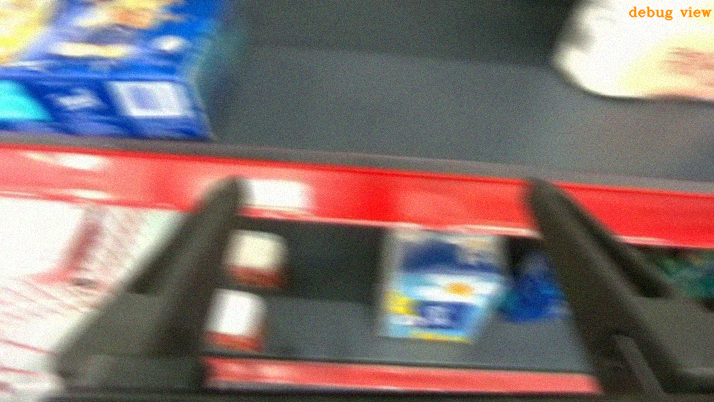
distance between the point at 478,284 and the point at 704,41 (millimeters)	312
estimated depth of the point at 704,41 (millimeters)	249
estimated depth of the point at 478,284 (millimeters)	458
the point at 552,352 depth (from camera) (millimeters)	588
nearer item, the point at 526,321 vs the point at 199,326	point at 199,326
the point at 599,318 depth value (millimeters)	83
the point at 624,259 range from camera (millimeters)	85
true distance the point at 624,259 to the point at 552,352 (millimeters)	612
